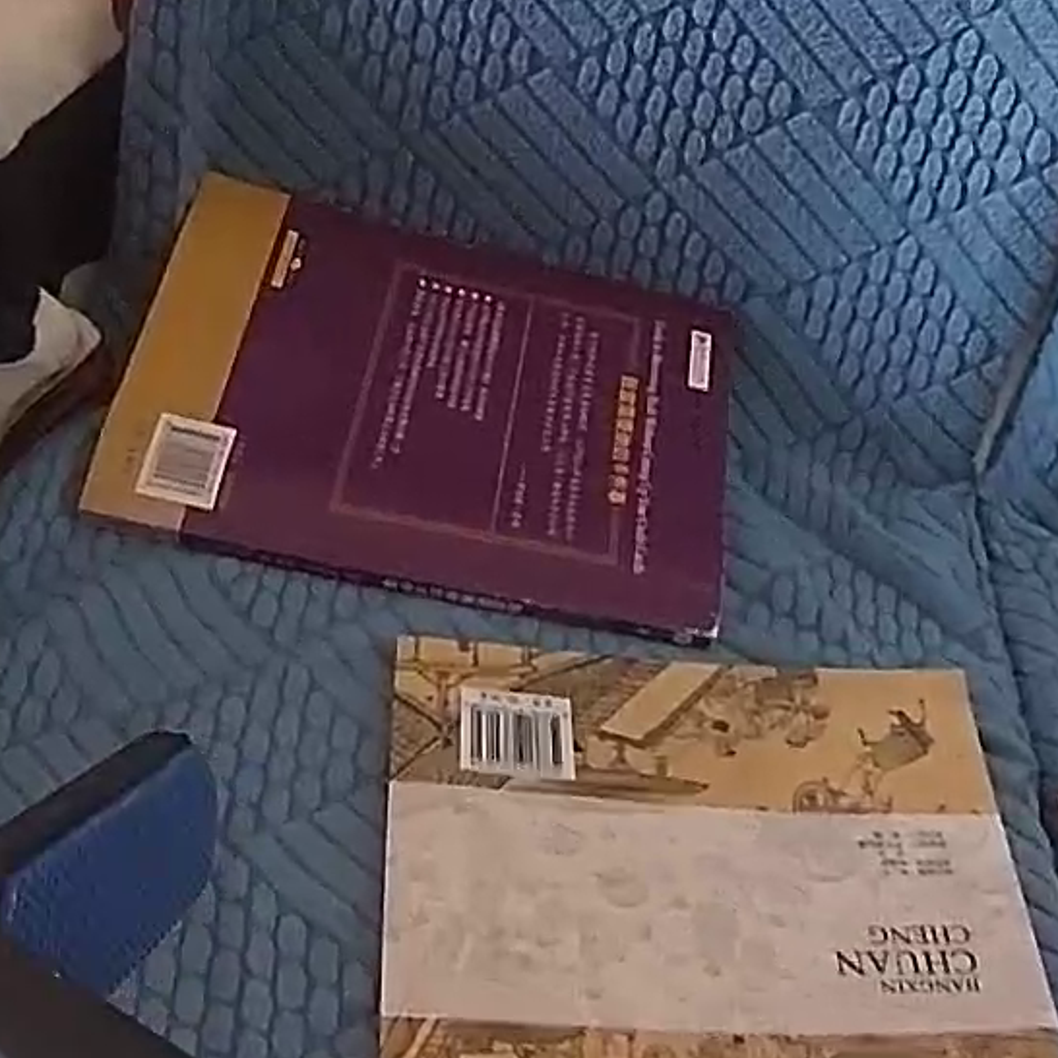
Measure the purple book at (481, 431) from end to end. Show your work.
True size: about 21.3 cm
Endpoints: (138, 340), (722, 495)
Size in the image = sqrt((722 - 138)^2 + (495 - 340)^2) = 604 px
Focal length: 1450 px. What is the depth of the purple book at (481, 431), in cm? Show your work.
Depth = focal length * true size / size in the image = 1450 * 21.3 / 604 = 51.1 cm
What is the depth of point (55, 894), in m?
0.09
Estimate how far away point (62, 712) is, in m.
0.39
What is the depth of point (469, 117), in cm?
51.2
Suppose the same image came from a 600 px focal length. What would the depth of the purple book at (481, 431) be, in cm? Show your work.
Depth = focal length * true size / size in the image = 600 * 21.3 / 604 = 21.2 cm
